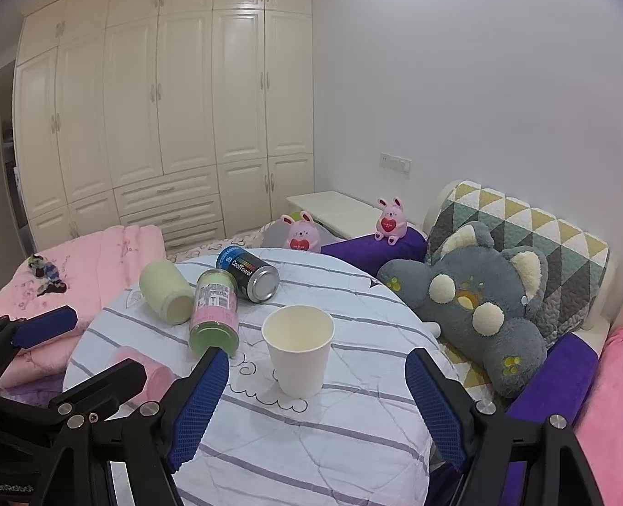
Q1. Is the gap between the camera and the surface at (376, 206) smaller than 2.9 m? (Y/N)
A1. Y.

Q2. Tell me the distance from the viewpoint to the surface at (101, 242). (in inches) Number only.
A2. 45.8

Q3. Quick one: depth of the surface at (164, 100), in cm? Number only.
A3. 154.0

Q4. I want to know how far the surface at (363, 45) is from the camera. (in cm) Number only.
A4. 135.6

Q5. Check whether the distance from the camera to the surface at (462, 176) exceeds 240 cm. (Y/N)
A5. N.

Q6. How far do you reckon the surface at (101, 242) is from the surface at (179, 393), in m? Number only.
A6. 1.505

